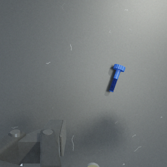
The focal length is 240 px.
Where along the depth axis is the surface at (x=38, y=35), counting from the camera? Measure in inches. ~7.6 in
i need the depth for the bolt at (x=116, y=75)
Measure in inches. ~7.7 in
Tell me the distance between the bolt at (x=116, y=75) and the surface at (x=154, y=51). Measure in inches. ~1.7 in
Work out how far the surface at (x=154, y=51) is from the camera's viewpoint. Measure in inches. ~8.3 in
